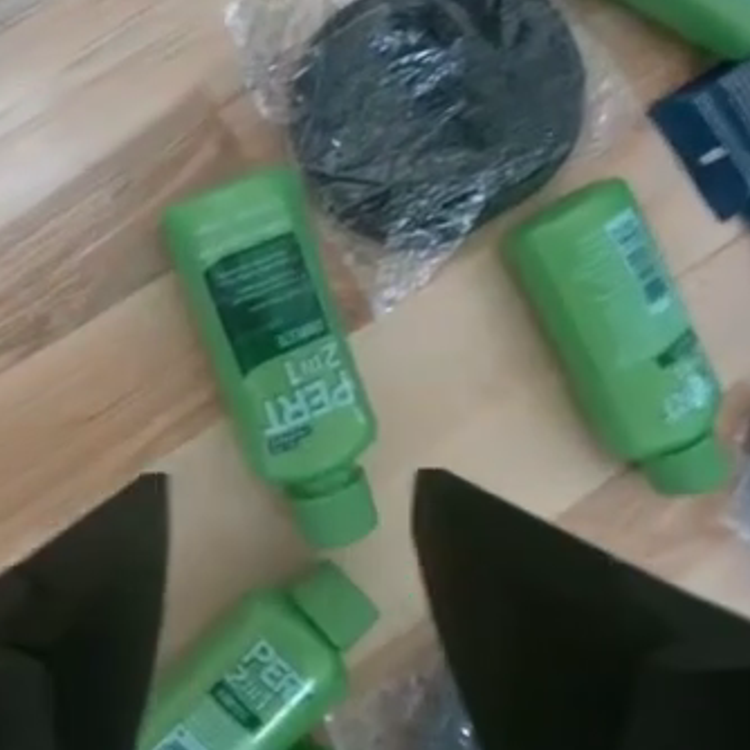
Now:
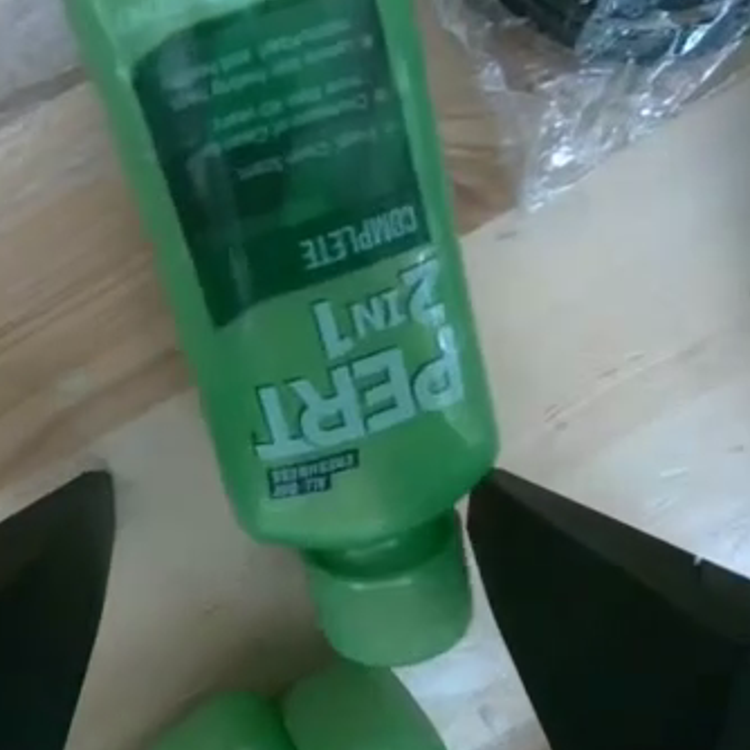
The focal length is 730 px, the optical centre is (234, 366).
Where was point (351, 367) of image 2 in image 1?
[302, 388]
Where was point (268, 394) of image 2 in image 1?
[267, 403]
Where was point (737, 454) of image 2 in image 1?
[515, 442]
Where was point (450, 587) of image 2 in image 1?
[362, 500]
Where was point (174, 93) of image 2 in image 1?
[220, 280]
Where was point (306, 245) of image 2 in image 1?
[278, 337]
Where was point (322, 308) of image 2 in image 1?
[287, 364]
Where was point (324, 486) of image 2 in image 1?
[295, 446]
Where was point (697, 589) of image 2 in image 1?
on the gripper
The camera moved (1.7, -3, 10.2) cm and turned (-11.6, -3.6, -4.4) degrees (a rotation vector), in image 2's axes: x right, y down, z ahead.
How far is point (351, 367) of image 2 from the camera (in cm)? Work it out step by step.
In image 1: (302, 388)
Lens distortion: small
With the camera's turn undone = (302, 388) rotated by (11.6, 3.6, 4.4) degrees = (354, 246)
Shift in y = 246 - 367 = -121 px
Pixels from centre = 246 - 366 = -120 px
Depth = (focal length * move down - pixels from centre * move ahead) / shift = (730 * (-3) - (-120) * 10.2) / (-121) = (-2190 - (-1224)) / (-121) = -966 / (-121) = 8.0 cm
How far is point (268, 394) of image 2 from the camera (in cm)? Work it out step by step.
In image 1: (267, 403)
Lens distortion: small
With the camera's turn undone = (267, 403) rotated by (11.6, 3.6, 4.4) degrees = (317, 259)
Shift in y = 259 - 394 = -135 px
Pixels from centre = 259 - 366 = -107 px
Depth = (focal length * move down - pixels from centre * move ahead) / shift = (730 * (-3) - (-107) * 10.2) / (-135) = (-2190 - (-1091.4)) / (-135) = -1098.6 / (-135) = 8.1 cm
